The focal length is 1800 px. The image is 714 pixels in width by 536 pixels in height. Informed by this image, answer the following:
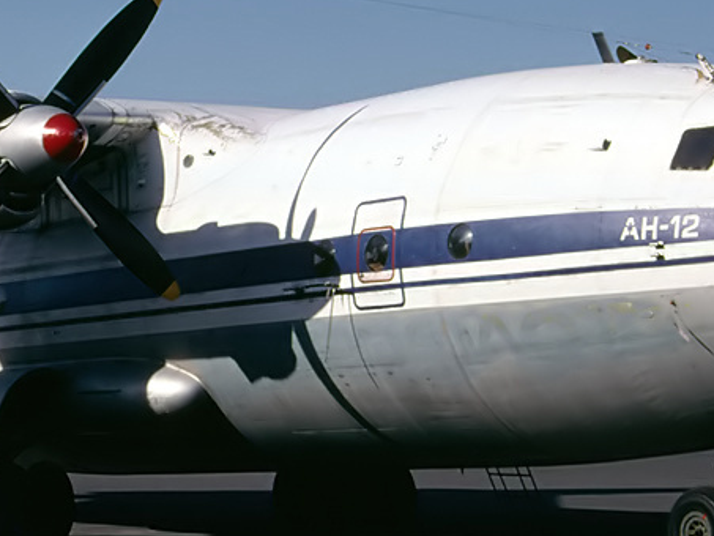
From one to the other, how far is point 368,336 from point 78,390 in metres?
4.03

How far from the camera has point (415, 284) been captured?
1709cm

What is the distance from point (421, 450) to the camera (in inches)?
710

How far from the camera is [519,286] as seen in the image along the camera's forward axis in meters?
16.3

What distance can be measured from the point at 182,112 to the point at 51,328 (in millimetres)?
2949

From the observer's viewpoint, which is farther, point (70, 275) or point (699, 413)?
point (70, 275)

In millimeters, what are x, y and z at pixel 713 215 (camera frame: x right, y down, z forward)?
(2997, -444, 15424)

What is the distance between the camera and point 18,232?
71.3ft

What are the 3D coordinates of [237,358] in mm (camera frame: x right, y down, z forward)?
(-1252, 947, 18764)

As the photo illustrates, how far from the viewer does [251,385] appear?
61.2ft

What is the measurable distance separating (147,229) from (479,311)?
5158mm

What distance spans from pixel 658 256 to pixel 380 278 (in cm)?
297

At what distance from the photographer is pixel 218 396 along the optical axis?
62.5ft

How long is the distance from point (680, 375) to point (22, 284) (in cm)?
884

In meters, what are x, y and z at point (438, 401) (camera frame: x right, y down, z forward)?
(0.77, 1.26, 17.12)

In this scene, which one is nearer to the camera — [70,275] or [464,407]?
[464,407]

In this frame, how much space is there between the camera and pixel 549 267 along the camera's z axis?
1616 cm

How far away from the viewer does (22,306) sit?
69.5ft

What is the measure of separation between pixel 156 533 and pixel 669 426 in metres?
8.73

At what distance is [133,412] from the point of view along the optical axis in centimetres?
1931
